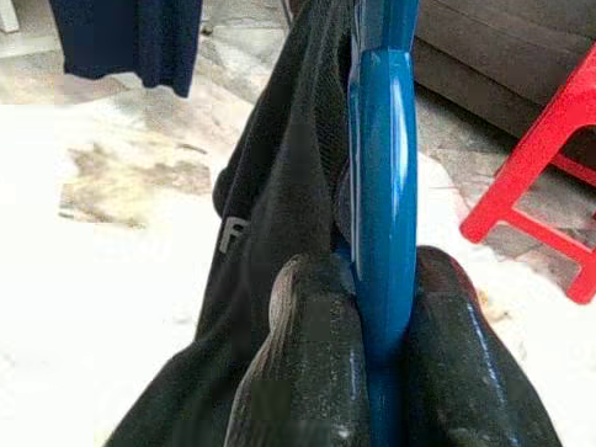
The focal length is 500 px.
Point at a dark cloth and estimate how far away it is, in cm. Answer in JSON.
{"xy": [126, 3], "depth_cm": 100.5}
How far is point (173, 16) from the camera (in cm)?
99.7
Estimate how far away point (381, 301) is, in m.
0.071
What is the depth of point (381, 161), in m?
0.072
